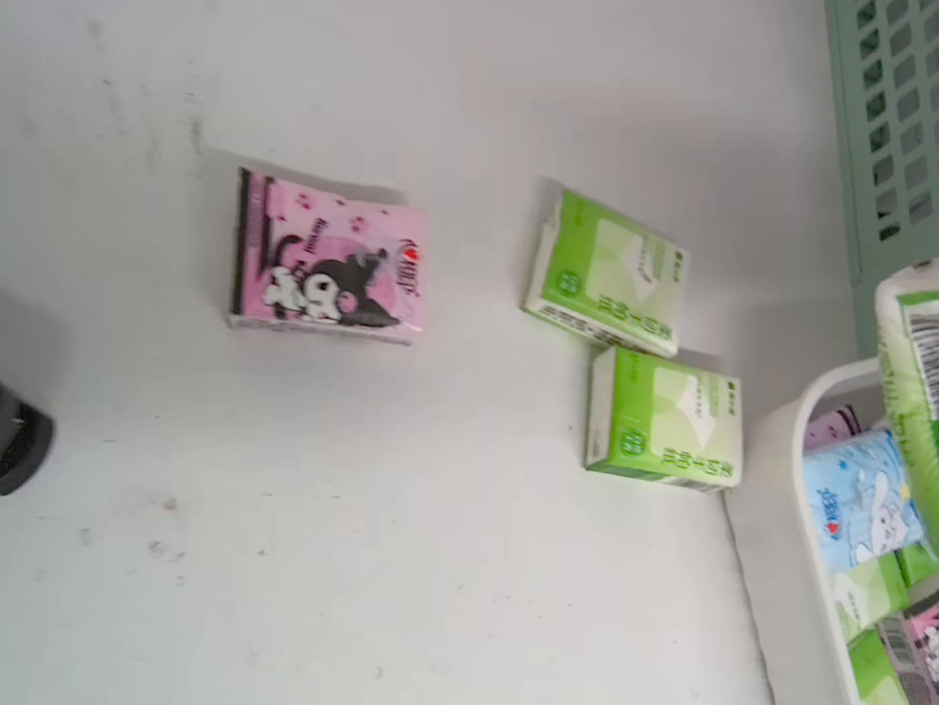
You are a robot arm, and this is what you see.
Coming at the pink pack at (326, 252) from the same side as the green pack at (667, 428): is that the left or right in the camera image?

right

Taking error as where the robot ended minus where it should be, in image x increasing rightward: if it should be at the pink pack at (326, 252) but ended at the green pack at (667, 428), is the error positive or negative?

positive

